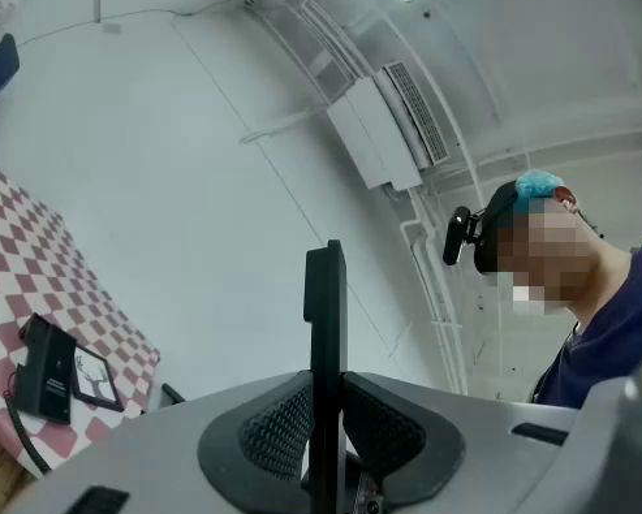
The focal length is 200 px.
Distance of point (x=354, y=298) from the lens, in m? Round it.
Roughly 1.8 metres

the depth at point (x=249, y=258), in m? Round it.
Roughly 1.3 metres

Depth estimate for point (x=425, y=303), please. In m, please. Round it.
Roughly 2.6 metres

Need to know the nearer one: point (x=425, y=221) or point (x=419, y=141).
Point (x=419, y=141)

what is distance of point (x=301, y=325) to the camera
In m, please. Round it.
Roughly 1.4 metres

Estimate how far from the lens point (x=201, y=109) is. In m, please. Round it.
Roughly 1.1 metres

